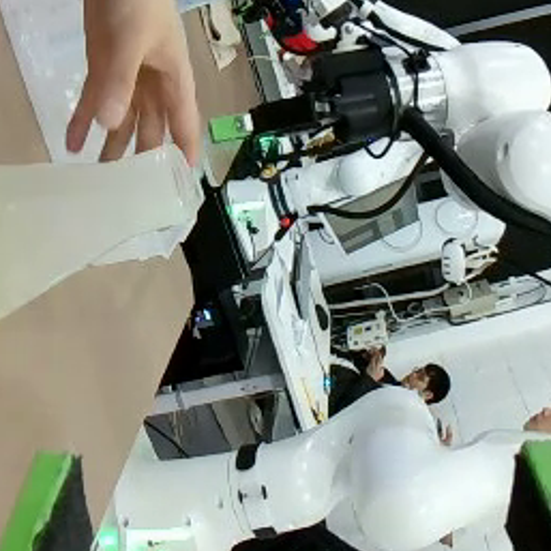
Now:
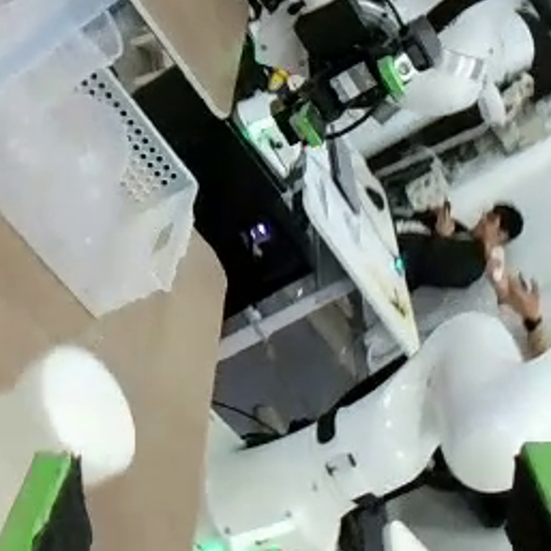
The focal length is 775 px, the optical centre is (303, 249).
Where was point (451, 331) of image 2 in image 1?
[379, 402]
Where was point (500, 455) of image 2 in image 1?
[407, 519]
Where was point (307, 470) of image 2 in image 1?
[219, 488]
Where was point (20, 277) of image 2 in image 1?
hidden
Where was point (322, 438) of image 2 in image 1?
[240, 464]
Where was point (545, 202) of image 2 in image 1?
[475, 374]
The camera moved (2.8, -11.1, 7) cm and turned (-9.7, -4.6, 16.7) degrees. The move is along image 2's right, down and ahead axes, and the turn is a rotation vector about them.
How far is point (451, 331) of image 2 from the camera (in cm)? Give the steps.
Same point in image 1: (379, 402)
Lens distortion: small
Without the rotation = (379, 402) rotated by (9.7, 4.6, -16.7) degrees = (462, 235)
Parallax in y = 235 − 331 = -96 px
Pixels from centre = 235 − 249 = -14 px
Depth = (focal length × move down − pixels from centre × move ahead) / parallax = (775 × (-11.1) − (-14) × 7) / (-96) = (-8602.5 − (-98)) / (-96) = -8504.5 / (-96) = 88.6 cm
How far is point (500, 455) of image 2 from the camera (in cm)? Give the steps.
Same point in image 1: (407, 519)
Lens distortion: too large to triangulate
Depth by eye ≈ 74.1 cm
